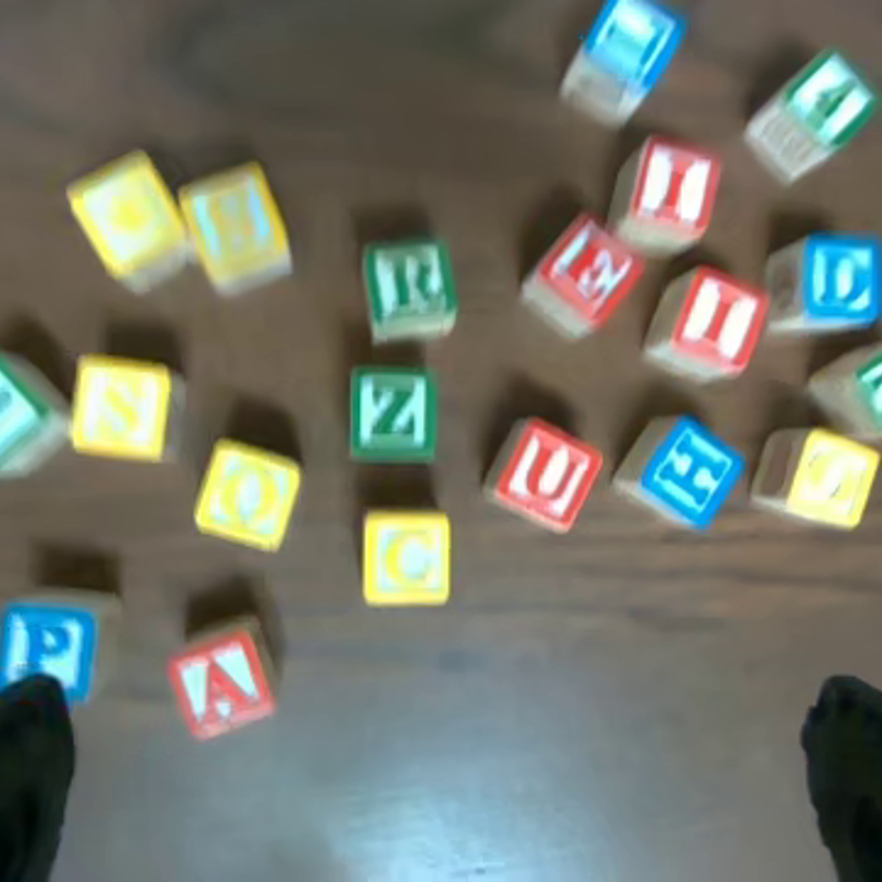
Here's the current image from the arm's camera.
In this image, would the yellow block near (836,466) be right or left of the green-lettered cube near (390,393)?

right

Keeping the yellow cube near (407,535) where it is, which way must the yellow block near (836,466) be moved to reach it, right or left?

left

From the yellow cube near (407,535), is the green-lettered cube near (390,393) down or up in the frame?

up

